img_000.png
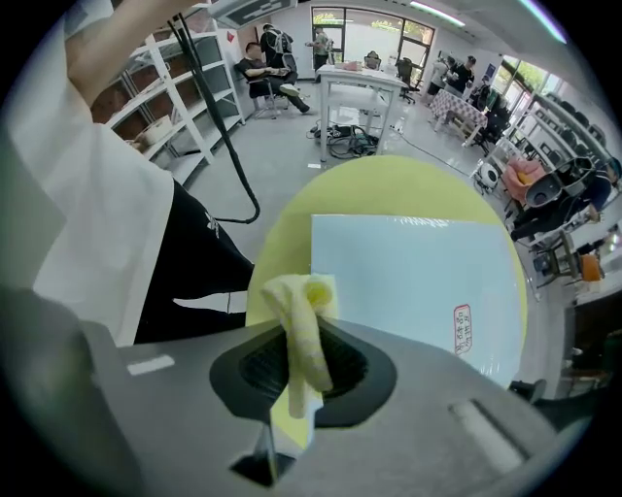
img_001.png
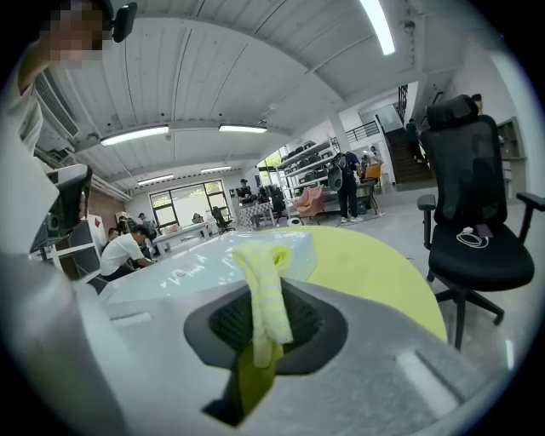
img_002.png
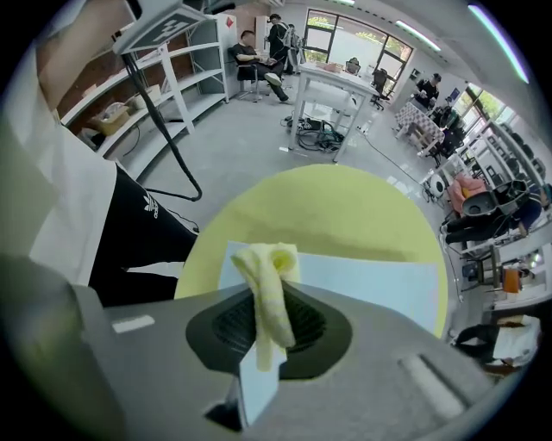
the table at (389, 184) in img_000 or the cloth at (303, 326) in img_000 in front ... The cloth.
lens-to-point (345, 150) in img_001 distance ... 273.5cm.
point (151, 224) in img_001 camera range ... 409.8cm.
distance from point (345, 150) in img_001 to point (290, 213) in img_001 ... 244.7cm.
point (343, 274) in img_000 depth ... 13.2cm.
